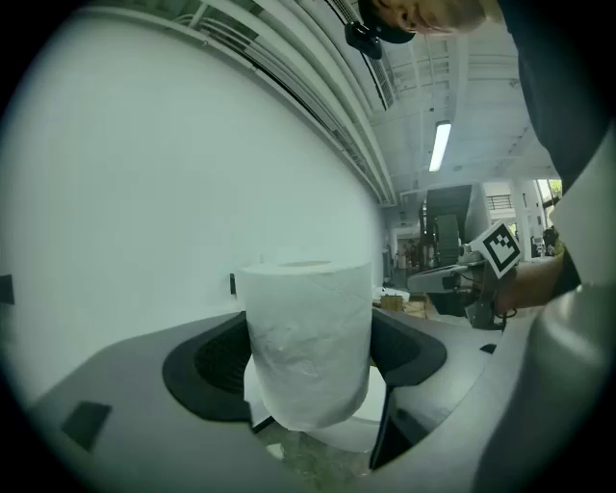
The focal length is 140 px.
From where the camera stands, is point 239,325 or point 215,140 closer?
point 239,325

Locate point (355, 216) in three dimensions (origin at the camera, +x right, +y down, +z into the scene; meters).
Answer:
(0.722, -0.459, 2.107)

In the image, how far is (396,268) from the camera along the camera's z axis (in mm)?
4234

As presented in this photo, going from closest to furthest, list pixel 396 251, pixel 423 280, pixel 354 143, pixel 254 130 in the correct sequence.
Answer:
pixel 423 280, pixel 254 130, pixel 354 143, pixel 396 251

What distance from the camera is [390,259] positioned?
14.029 feet

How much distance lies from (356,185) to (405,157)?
1.186m

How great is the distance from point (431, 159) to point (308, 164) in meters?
2.675

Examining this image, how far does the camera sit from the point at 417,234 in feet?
13.122

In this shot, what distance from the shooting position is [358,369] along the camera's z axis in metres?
0.084

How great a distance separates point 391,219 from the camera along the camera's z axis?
4.407 m

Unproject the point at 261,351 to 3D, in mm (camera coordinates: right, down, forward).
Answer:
(-31, 71, 83)

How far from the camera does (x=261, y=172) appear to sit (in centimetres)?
80.3

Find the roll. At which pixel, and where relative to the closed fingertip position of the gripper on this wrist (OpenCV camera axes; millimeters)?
(308,342), offset (-8, 1, -36)

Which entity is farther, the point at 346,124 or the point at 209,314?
the point at 346,124

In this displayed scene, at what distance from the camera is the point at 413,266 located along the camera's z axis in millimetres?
4018

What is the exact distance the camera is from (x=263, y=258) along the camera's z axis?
80.7cm

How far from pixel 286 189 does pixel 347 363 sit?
1.031 metres

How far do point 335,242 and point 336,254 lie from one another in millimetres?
135
